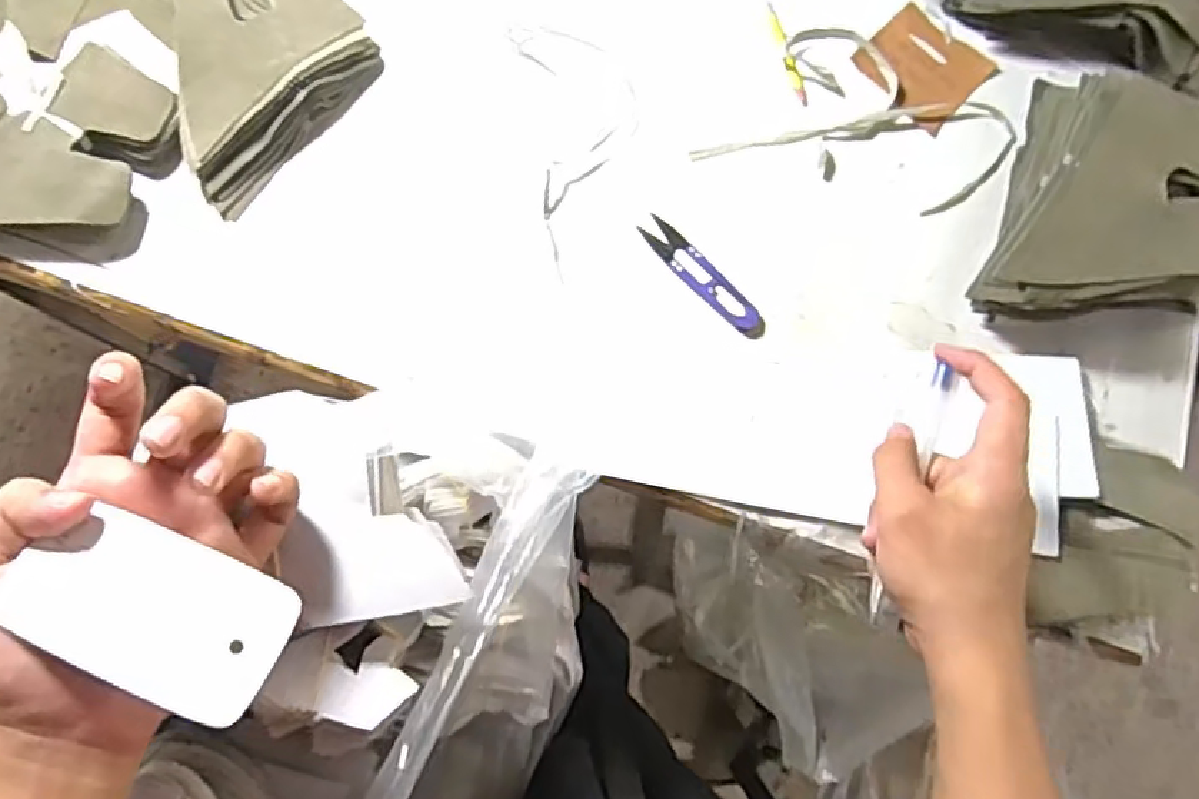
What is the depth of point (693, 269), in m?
0.561
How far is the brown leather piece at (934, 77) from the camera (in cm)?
61.3
